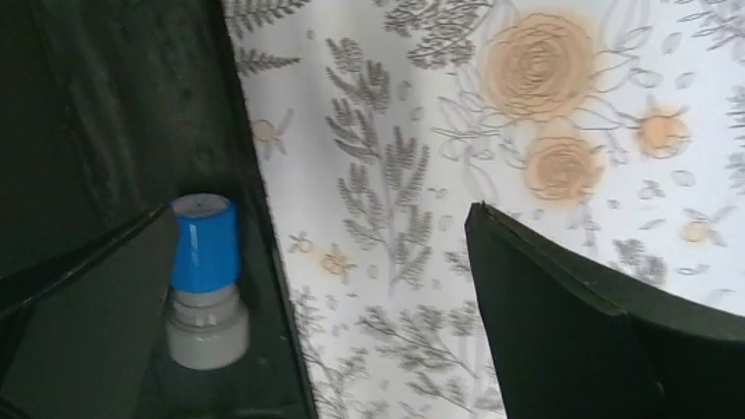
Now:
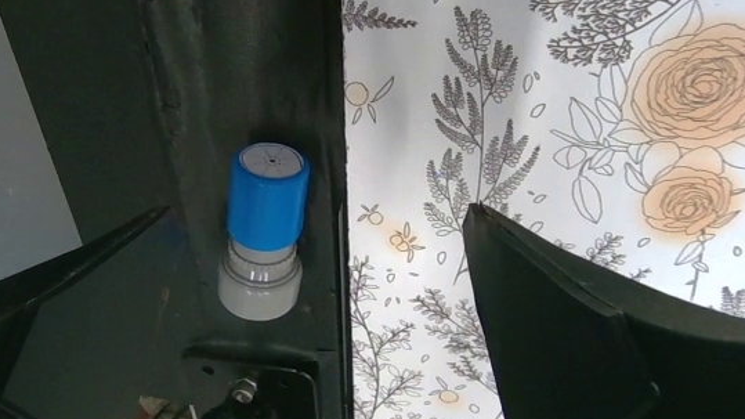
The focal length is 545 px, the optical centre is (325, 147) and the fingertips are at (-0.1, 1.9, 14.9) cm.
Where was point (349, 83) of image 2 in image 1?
[254, 122]
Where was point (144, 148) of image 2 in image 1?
[81, 225]
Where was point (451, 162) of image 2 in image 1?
[357, 176]
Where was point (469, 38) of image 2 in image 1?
[344, 63]
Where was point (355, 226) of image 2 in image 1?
[289, 258]
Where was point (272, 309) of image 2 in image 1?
[226, 352]
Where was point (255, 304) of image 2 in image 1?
[208, 351]
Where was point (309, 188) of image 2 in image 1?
[238, 229]
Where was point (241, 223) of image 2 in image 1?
[182, 270]
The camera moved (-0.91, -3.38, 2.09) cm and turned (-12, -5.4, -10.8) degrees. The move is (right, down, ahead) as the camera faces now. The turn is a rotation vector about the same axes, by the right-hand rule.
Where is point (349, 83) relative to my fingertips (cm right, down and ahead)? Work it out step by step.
In image 1: (254, 122)
Lens distortion: small
Corrected for the turn = (254, 122) rotated by (12, 5.4, 10.8) degrees = (321, -3)
Shift in y = -3 - 83 = -86 px
Pixels from centre = -3 - 147 = -150 px
Depth = (focal length * move down - pixels from centre * move ahead) / shift = (545 * (-3.38) - (-150) * 2.09) / (-86) = (-1842.1 - (-313.5)) / (-86) = -1528.6 / (-86) = 17.8 cm
Right of the camera = (x - centre x) * depth / focal length = (349 - 325) * 17.8 / 545 = 0.8 cm
Down from the camera = (y - centre y) * depth / focal length = (83 - 147) * 17.8 / 545 = -2.1 cm
From the fingertips = (right, down, depth) - fingertips = (0.8, -2.1, 17.8) - (-0.1, 1.9, 14.9) = (0.9, -4.0, 2.9) cm
Would the fingertips close on that exact spot? no
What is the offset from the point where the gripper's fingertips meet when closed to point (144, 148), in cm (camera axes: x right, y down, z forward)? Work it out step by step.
In image 1: (81, 225)
Lens distortion: small
Corrected for the turn = (81, 225) rotated by (12, 5.4, 10.8) degrees = (141, 69)
Shift in y = 69 - 148 = -79 px
Pixels from centre = 69 - 147 = -78 px
Depth = (focal length * move down - pixels from centre * move ahead) / shift = (545 * (-3.38) - (-78) * 2.09) / (-79) = (-1842.1 - (-163.02)) / (-79) = -1679.08 / (-79) = 21.3 cm
Right of the camera = (x - centre x) * depth / focal length = (144 - 325) * 21.3 / 545 = -7.1 cm
Down from the camera = (y - centre y) * depth / focal length = (148 - 147) * 21.3 / 545 = 0.0 cm
From the fingertips = (right, down, depth) - fingertips = (-7.1, 0.0, 21.3) - (-0.1, 1.9, 14.9) = (-7.0, -1.9, 6.4) cm
Would the fingertips close on that exact spot? no
